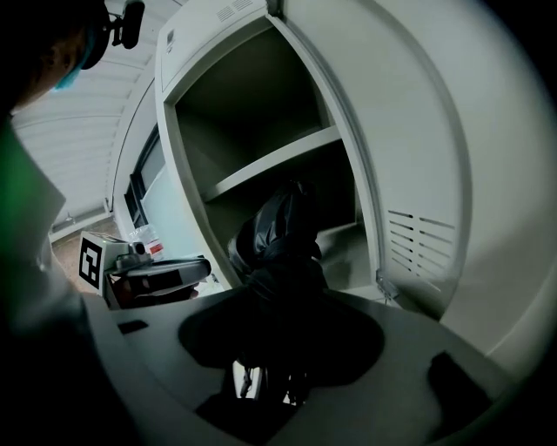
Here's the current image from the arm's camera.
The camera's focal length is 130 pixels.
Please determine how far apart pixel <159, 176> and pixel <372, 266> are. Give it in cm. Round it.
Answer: 226
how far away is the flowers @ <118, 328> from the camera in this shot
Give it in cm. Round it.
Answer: Can't see any flowers.
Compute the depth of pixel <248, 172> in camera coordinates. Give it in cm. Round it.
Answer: 21
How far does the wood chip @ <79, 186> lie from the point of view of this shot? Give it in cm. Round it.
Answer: Not in view.
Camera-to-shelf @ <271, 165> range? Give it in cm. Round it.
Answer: 19
